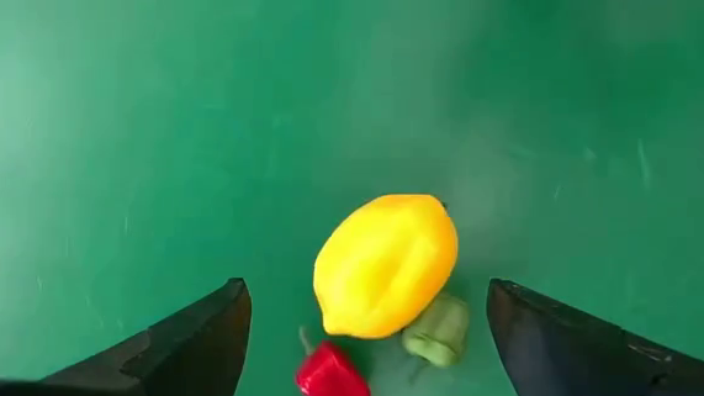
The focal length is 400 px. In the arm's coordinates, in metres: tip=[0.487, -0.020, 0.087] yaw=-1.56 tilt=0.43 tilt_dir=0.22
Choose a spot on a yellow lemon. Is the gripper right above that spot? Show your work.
Yellow lemon: at (384, 264)
Spot straight below the gripper: (372, 288)
Offset right in the picture ≈ 0.004 m
Offset up in the picture ≈ 0.007 m
Picture right, in the arm's axes = (cos(yaw), sin(yaw)) = (cos(-1.56), sin(-1.56)) = (0.011, -1.000)
Picture up, in the arm's axes = (-sin(yaw), cos(yaw)) = (1.000, 0.011)
Move = offset right × picture right + offset up × picture up = 0.004 × (0.011, -1.000) + 0.007 × (1.000, 0.011) = (0.007, -0.004) m
Goal = tip + move = (0.487, -0.020) + (0.007, -0.004) = (0.494, -0.024) m
Distance to move = √(0.007² + (-0.004)²) = 0.008 m
Lined up (within 0.02 m)? 0.008 < 0.02, so yes
